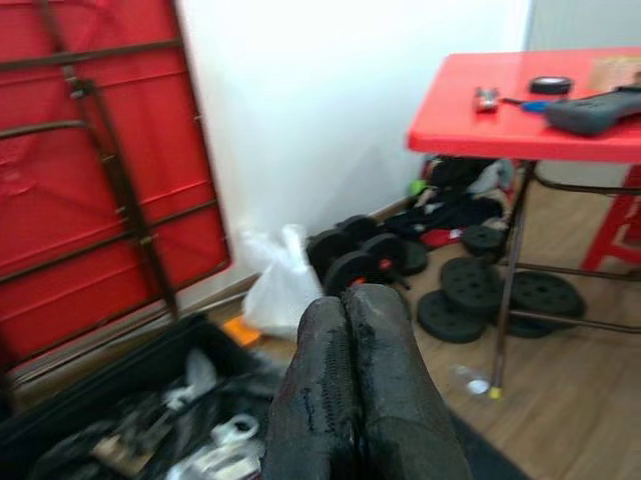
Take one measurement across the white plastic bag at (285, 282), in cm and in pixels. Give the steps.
True size ≈ 18.7 cm
Edge pixels: (256, 283), (318, 281)
Size in pixels = sqrt((318 - 256)^2 + (283 - 281)^2) = 62 px
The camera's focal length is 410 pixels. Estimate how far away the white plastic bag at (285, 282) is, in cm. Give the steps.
Depth = focal length * true size / size in pixels = 410 * 18.7 / 62 = 123.7 cm
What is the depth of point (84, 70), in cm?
84.9
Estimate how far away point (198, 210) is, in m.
1.123
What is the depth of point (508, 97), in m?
0.777
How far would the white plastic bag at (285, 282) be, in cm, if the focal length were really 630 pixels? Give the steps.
Depth = focal length * true size / size in pixels = 630 * 18.7 / 62 = 190.0 cm
